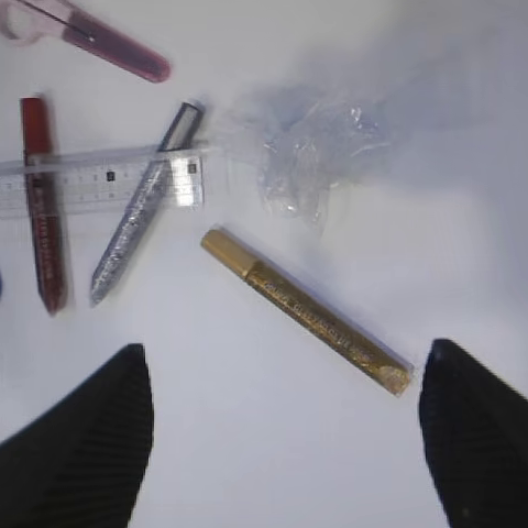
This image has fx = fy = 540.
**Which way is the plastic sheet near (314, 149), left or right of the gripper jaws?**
right

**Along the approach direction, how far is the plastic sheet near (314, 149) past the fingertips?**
approximately 6.8in

